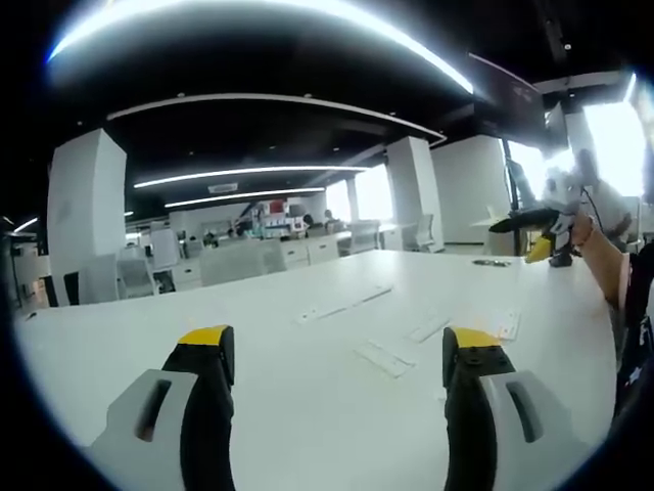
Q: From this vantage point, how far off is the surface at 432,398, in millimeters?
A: 182
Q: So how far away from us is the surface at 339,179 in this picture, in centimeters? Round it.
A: 541
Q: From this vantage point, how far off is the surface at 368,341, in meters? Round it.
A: 0.34
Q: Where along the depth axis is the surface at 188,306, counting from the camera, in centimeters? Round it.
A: 60
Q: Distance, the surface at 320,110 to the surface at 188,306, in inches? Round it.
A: 127
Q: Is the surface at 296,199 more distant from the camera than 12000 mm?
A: No
